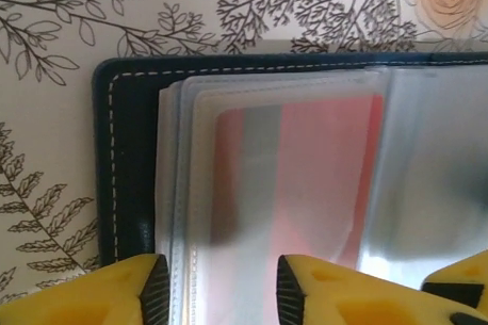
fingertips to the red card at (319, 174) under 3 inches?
yes
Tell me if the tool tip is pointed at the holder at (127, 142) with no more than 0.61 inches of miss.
no
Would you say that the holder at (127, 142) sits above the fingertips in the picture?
yes
